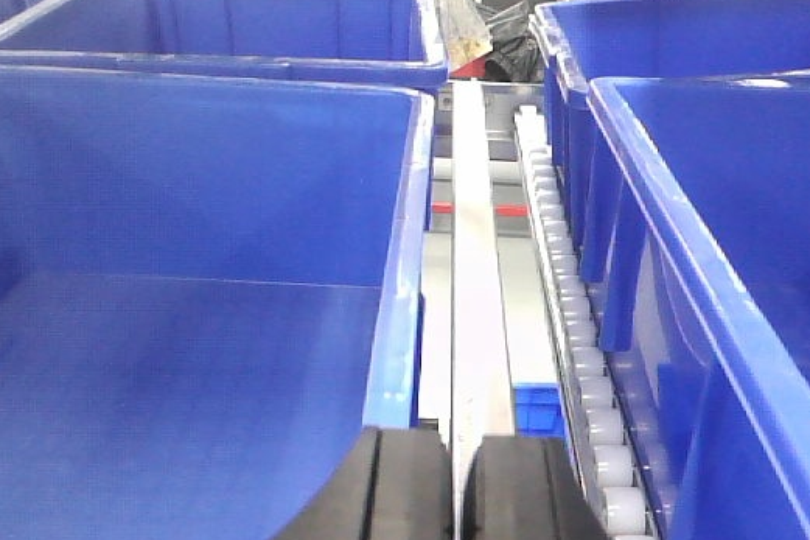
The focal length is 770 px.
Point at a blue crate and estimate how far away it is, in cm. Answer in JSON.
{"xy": [347, 30], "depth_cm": 103.1}
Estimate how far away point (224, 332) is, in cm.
53.8
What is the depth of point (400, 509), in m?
0.097
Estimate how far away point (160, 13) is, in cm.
98.2
